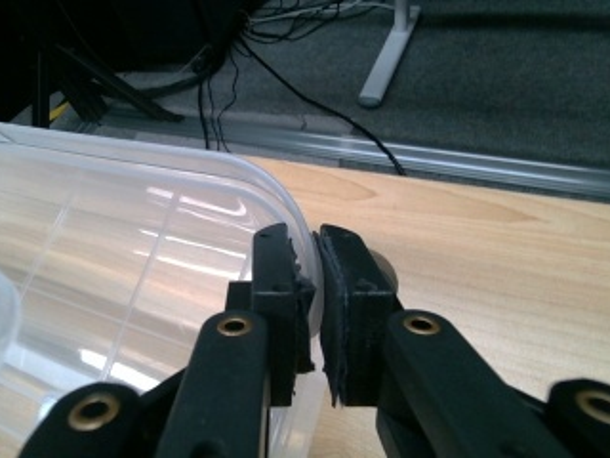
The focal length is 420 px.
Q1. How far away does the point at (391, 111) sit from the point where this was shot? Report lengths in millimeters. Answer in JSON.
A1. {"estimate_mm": 1267}

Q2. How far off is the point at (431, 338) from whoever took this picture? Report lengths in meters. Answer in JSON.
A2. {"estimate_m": 0.069}

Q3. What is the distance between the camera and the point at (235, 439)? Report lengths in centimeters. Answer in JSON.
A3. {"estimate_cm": 4.8}

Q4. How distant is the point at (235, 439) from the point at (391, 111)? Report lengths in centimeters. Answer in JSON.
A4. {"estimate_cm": 130.3}

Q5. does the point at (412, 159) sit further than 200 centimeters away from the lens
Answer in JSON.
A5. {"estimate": false}

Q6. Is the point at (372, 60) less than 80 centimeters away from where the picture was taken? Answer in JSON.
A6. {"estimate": false}

